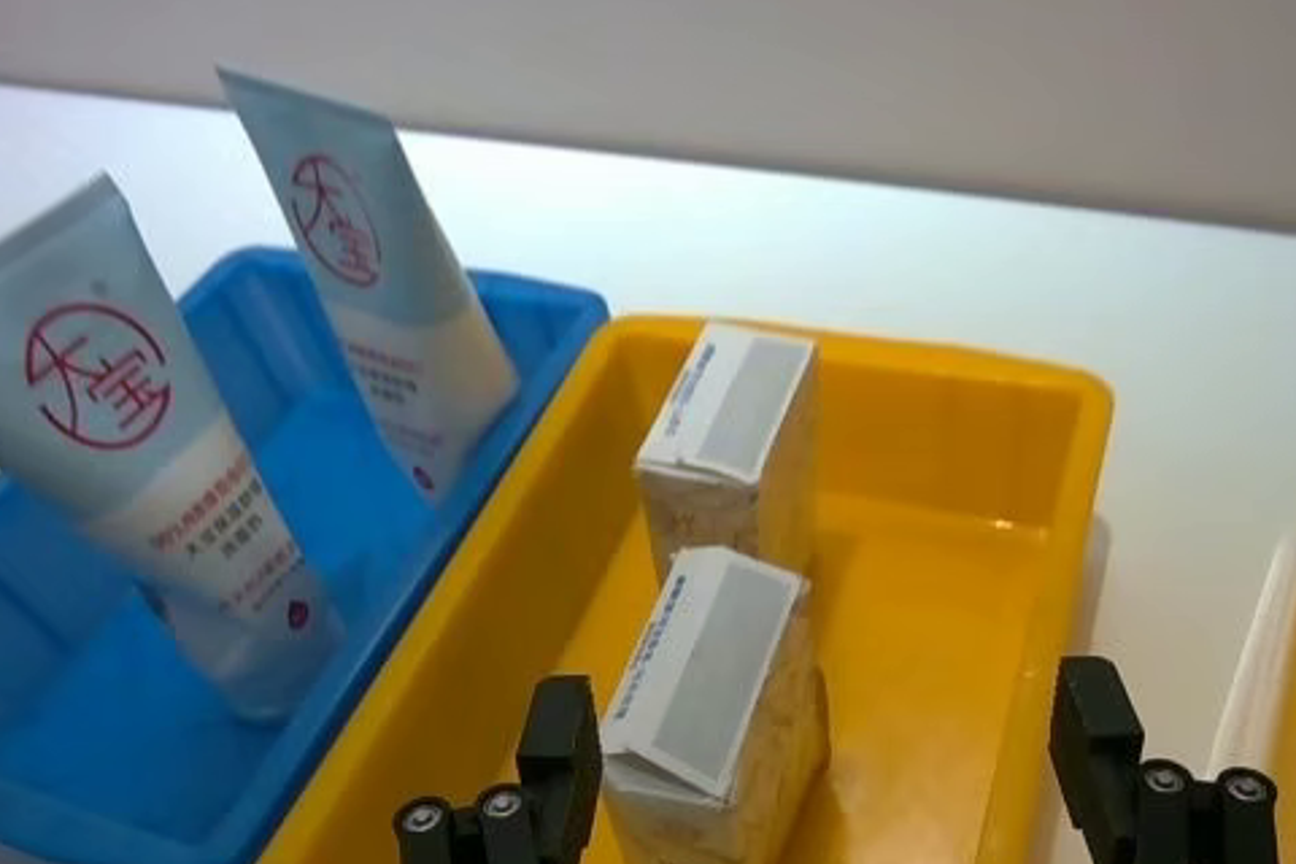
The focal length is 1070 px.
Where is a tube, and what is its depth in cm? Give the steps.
Pixel: (430, 365)
Opposite edges: (292, 89), (472, 452)
Apparent size = √((472 − 292)² + (452 − 89)²) = 405 px
Real size ≈ 12.0 cm
Depth = focal length × real size ÷ apparent size = 1070 × 12.0 ÷ 405 = 31.7 cm
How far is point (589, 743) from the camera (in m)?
0.17
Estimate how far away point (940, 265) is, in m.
0.50
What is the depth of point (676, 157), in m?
0.60
